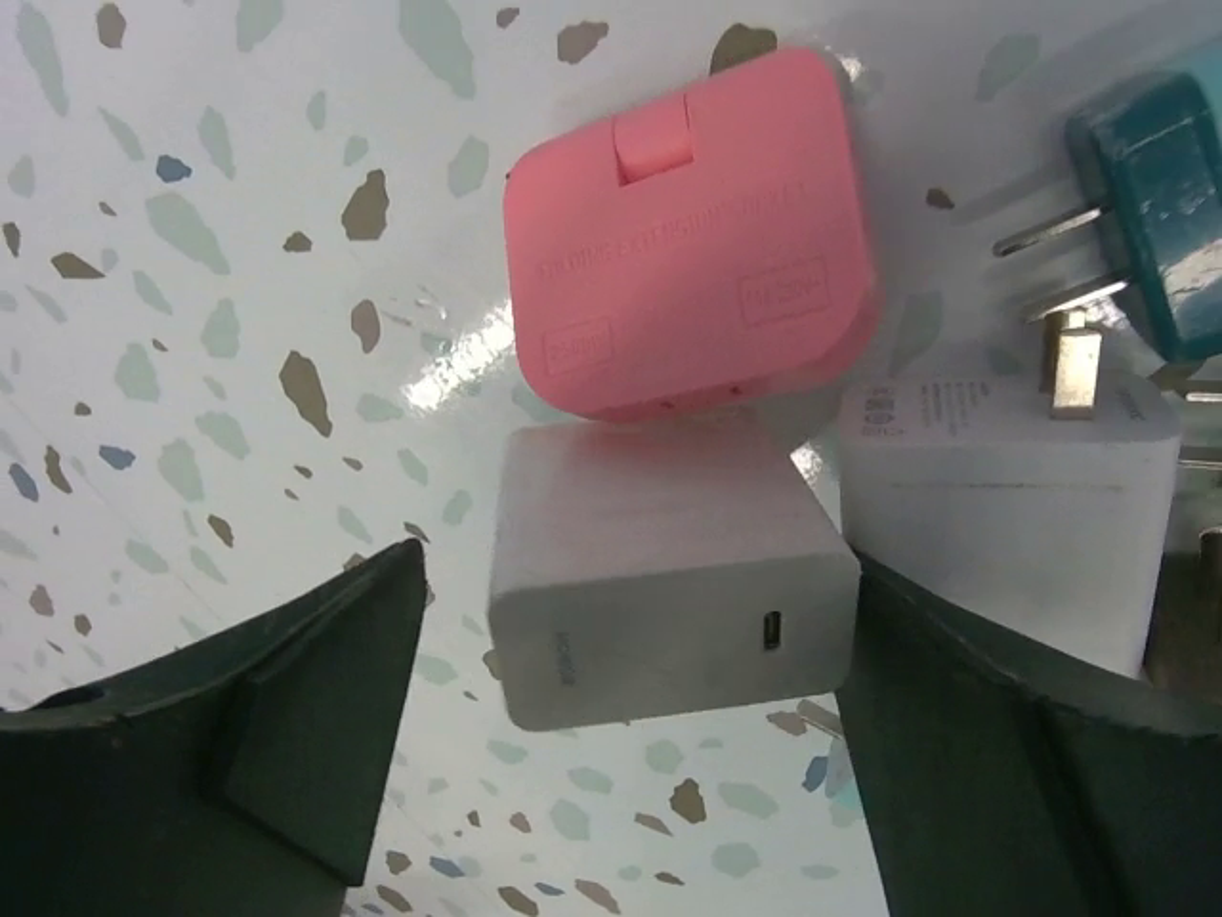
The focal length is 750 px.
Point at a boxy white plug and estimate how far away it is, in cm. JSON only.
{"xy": [676, 574], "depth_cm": 10.3}
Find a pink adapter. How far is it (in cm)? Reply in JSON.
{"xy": [690, 247], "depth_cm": 12.7}
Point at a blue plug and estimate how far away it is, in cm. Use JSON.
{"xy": [1142, 142], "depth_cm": 10.2}
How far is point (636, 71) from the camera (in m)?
0.143
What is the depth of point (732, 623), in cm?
10.7
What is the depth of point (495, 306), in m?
0.176
